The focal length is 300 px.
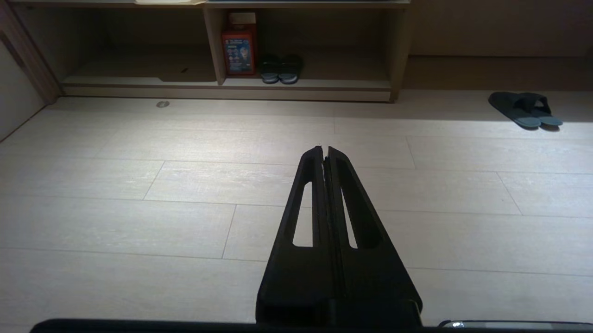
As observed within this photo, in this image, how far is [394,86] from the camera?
1361 mm

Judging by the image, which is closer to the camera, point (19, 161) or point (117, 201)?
point (117, 201)

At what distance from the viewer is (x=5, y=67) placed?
4.068 ft

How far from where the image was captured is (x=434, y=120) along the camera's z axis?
1307mm

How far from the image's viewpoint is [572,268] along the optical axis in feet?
2.606

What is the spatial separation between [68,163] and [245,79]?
0.804 metres

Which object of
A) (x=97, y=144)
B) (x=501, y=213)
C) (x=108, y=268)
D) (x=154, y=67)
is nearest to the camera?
(x=108, y=268)

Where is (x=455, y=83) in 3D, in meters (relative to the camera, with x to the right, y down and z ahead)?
(0.809, -0.440, 1.538)

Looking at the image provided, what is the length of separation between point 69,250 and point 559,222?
57.56 inches

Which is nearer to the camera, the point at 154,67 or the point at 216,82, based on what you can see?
the point at 216,82

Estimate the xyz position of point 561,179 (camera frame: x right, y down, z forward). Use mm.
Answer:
(916, 39, 1038)

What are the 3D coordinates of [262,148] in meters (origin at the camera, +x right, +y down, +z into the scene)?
(-0.136, -0.079, 1.182)

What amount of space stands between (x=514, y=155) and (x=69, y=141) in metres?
1.764

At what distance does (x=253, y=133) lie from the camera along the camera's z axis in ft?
4.109

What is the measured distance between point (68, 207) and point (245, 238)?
0.613 metres

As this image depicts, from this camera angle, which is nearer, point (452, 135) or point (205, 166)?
point (205, 166)

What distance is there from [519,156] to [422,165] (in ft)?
1.260

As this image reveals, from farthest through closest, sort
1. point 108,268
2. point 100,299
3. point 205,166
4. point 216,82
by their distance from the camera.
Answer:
point 216,82 → point 205,166 → point 108,268 → point 100,299

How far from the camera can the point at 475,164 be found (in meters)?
1.099

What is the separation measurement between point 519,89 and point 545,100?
178mm

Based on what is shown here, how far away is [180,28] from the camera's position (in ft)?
5.637

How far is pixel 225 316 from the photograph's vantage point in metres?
0.717

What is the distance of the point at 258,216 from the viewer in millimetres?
942
